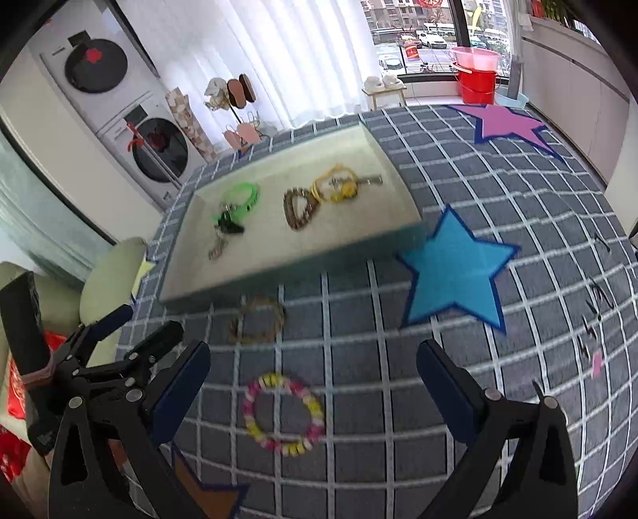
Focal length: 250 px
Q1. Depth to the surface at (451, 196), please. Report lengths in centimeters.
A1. 22.0cm

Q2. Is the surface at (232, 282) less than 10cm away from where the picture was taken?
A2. no

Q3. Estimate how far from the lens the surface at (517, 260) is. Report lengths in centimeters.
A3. 16.1cm

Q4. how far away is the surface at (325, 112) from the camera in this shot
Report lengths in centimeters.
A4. 158.0cm

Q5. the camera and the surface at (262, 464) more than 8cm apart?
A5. yes

